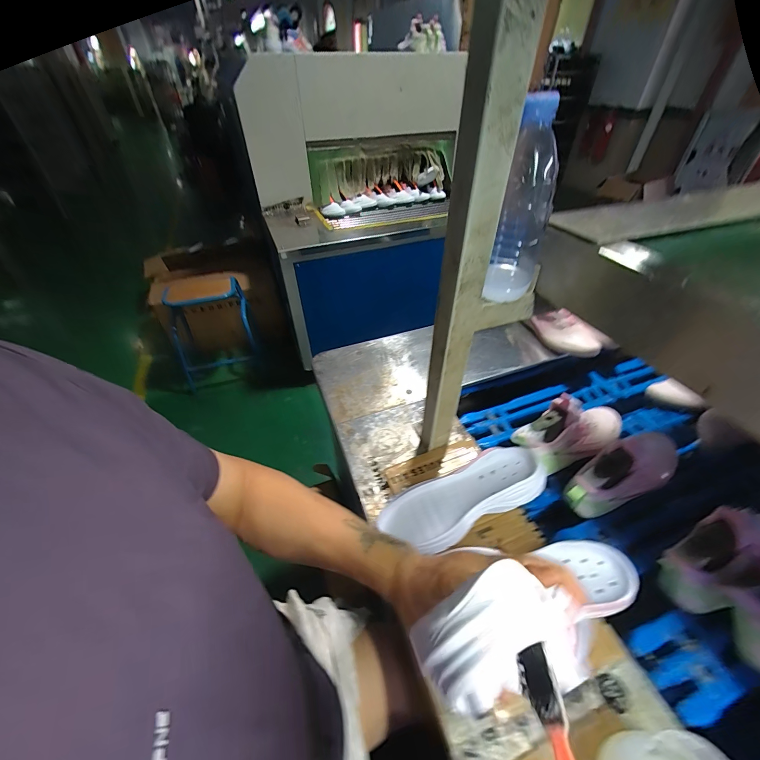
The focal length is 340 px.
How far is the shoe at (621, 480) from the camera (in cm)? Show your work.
Edge pixels: (564, 499), (676, 446)
Real span parallel to the image plane: about 20.9 cm
Apparent span = sqrt((676 - 564)^2 + (499 - 446)^2) = 124 px
Depth = focal length * real span / apparent span = 340 * 20.9 / 124 = 57.3 cm
